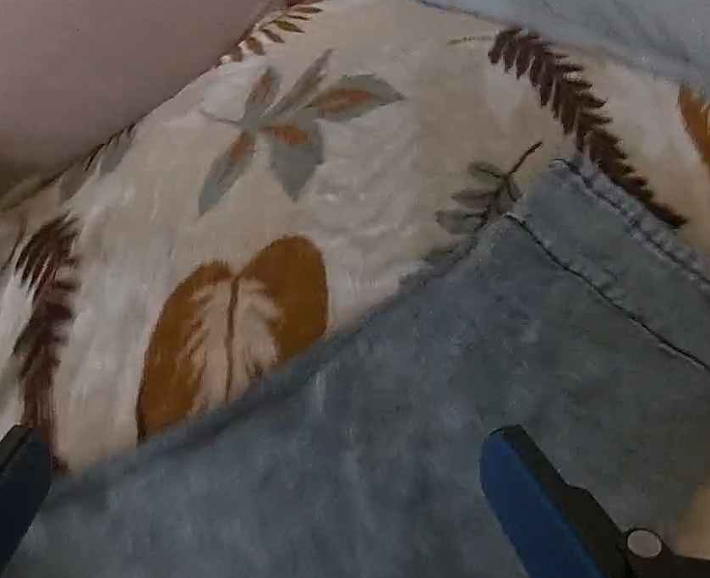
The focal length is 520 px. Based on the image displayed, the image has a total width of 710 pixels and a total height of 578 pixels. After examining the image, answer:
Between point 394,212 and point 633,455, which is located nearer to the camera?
point 633,455

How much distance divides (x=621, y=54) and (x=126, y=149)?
412 mm

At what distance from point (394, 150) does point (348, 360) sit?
14.9cm

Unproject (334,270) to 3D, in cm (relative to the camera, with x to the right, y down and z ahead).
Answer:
(-1.1, -1.0, 28.4)

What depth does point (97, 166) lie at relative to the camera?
385mm

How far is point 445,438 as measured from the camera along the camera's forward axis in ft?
0.694

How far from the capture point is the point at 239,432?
0.763 ft

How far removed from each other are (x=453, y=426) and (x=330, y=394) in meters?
0.060

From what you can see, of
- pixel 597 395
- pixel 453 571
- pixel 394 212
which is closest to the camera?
pixel 453 571

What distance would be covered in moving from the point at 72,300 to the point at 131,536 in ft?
0.544

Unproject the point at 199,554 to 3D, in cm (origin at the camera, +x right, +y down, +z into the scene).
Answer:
(-6.4, 11.8, 20.1)

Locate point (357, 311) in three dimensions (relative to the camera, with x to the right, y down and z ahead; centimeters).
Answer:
(0.1, 1.2, 26.7)

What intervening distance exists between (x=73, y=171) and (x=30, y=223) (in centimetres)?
6.3

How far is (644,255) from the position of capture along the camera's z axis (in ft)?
0.795

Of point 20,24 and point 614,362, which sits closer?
point 614,362

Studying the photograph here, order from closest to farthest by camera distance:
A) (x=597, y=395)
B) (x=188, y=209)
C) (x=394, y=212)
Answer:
(x=597, y=395) < (x=394, y=212) < (x=188, y=209)

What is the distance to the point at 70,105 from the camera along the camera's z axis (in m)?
0.373

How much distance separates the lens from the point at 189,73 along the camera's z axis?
0.429 meters

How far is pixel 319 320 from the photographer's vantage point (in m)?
0.269

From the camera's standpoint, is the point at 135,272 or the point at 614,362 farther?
the point at 135,272

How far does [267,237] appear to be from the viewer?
30.5 cm

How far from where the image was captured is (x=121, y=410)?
0.256 meters

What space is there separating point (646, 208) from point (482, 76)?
0.545ft
